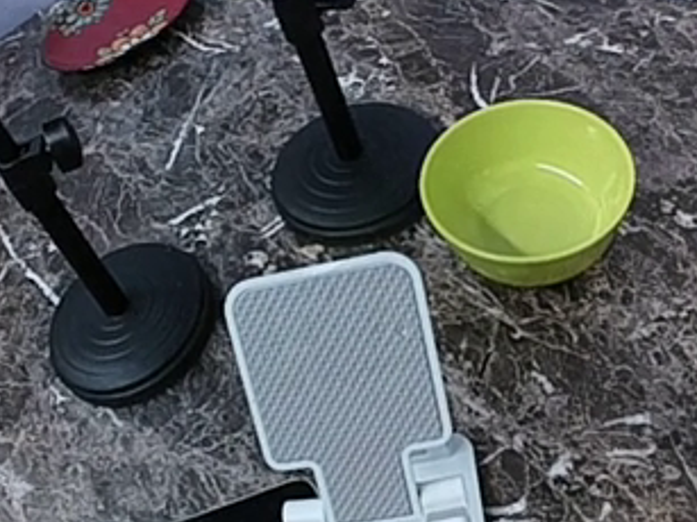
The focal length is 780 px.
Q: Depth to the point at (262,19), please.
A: ~25.2 in
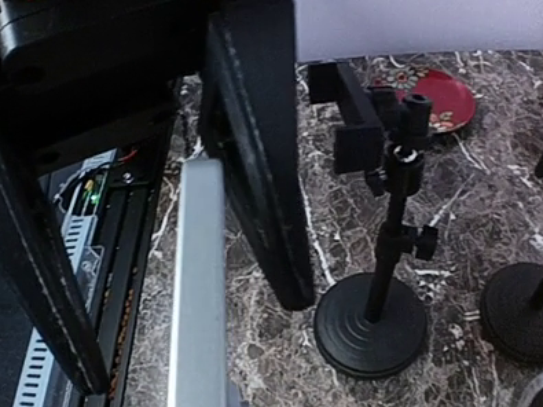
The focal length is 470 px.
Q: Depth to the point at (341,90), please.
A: ~10.1 in
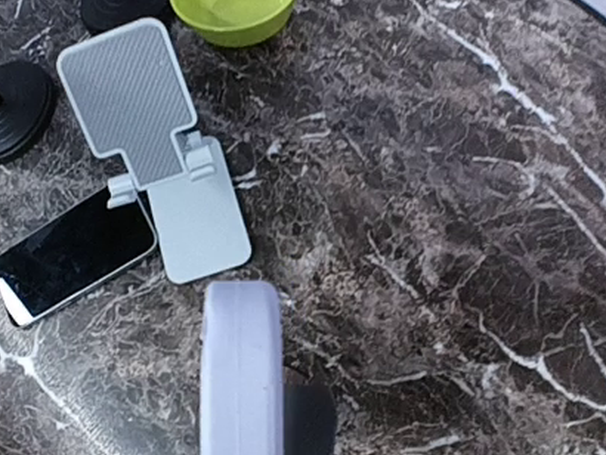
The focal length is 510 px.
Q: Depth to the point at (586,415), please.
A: ~12.8 in
